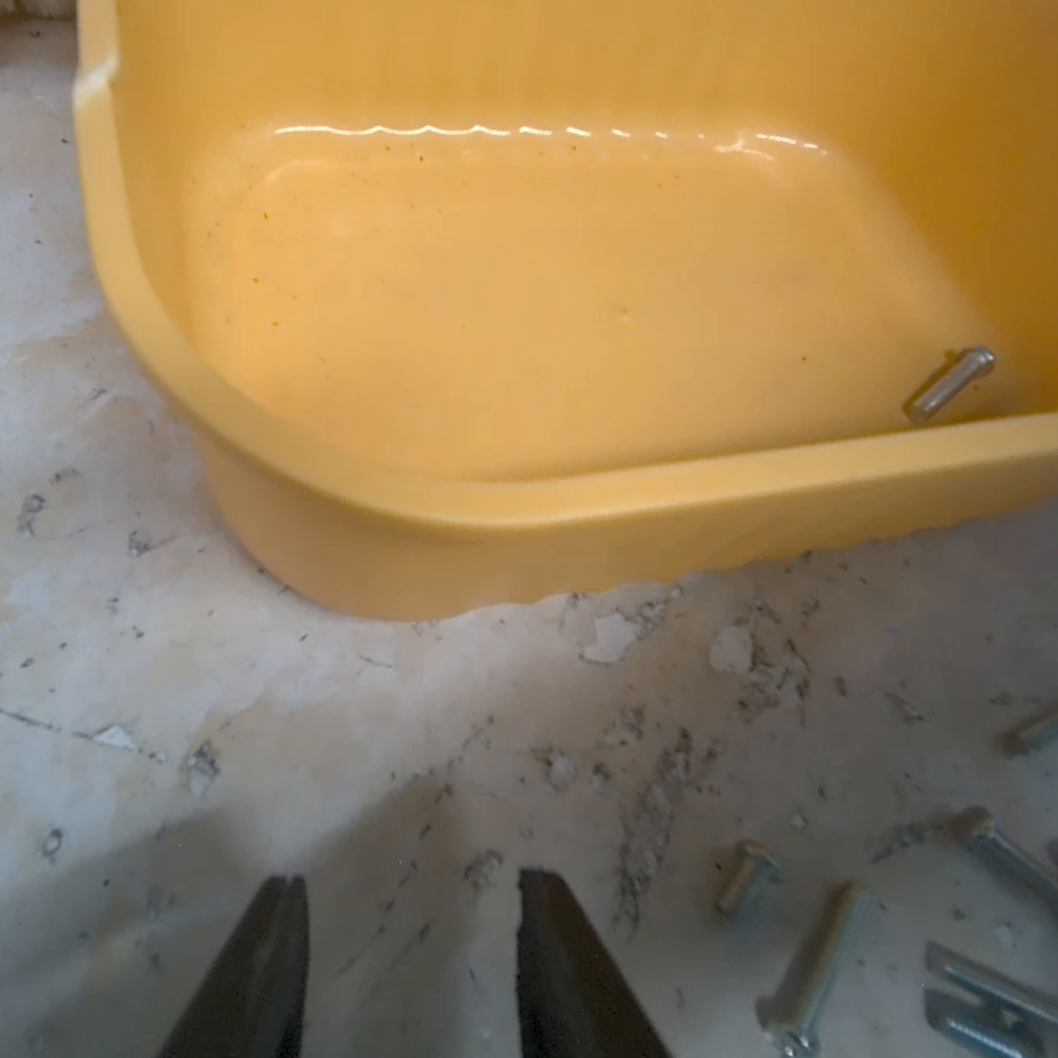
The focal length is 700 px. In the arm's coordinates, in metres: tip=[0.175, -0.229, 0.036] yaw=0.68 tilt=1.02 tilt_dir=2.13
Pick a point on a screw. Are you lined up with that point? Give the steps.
Screw: pixel (977, 830)
Spot straight below the gripper: (395, 915)
Offset right in the picture: about 0.117 m
Offset up in the picture: about 0.013 m
Picture right, in the arm's axes = (cos(yaw), sin(yaw)) = (cos(0.68), sin(0.68)) = (0.778, 0.629)
Picture up, in the arm's axes = (-sin(yaw), cos(yaw)) = (-0.629, 0.778)
Move = offset right * picture right + offset up * picture up = 0.117 * (0.778, 0.629) + 0.013 * (-0.629, 0.778) = (0.083, 0.084) m
New position = tip + move = (0.175, -0.229) + (0.083, 0.084) = (0.258, -0.145) m
Length of the move = sqrt(0.083^2 + 0.084^2) = 0.118 m
Lined up (within 0.02 m)? 0.118 >= 0.02, so no
